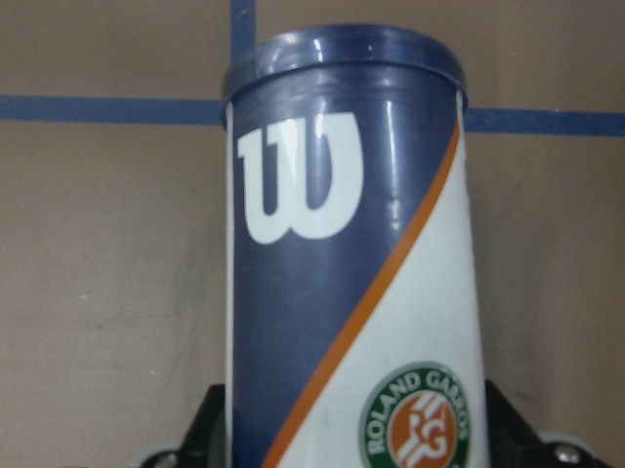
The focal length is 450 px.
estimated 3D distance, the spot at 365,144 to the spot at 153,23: 123 mm
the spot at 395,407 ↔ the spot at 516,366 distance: 130 mm
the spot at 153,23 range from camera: 182 mm
